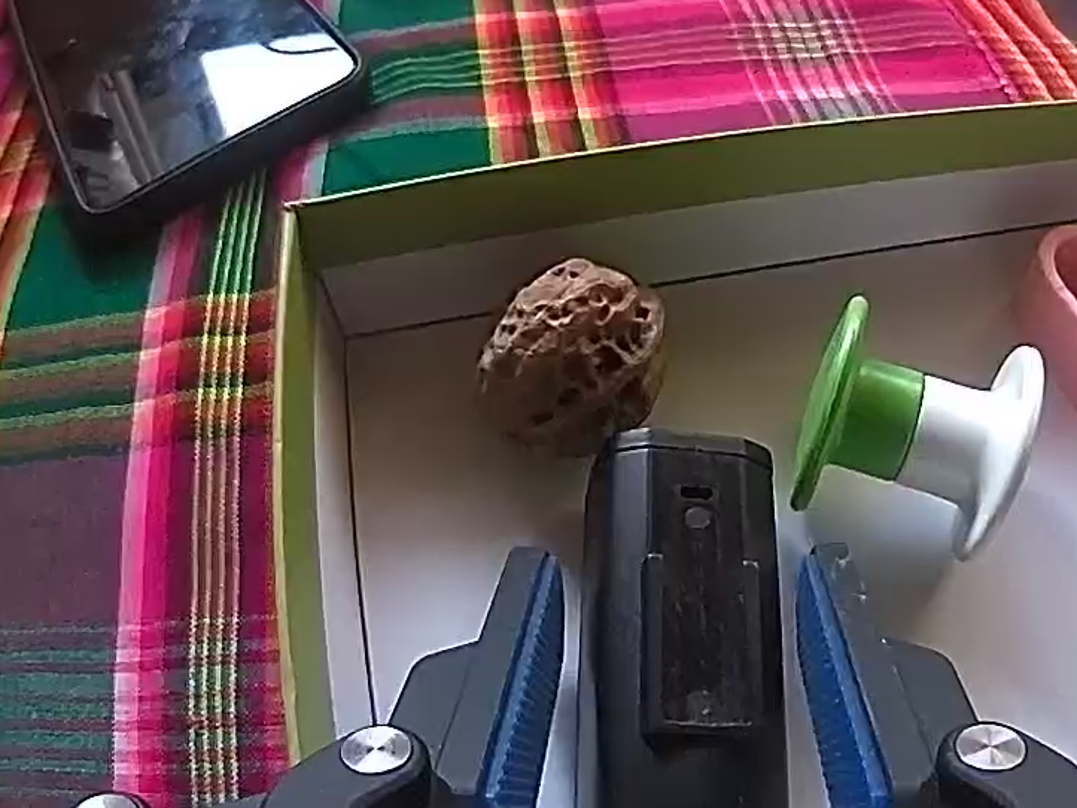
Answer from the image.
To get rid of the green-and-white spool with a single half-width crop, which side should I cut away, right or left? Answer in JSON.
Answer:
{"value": "right"}
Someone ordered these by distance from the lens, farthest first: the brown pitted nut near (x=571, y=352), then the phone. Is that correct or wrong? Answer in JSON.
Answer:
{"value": "wrong"}
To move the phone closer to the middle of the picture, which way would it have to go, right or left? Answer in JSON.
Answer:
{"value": "right"}
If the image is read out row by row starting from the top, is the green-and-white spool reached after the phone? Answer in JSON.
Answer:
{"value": "yes"}
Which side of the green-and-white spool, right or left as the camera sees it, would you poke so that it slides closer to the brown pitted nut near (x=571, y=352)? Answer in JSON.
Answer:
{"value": "right"}
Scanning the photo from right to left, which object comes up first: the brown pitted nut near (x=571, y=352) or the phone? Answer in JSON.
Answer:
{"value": "the brown pitted nut"}
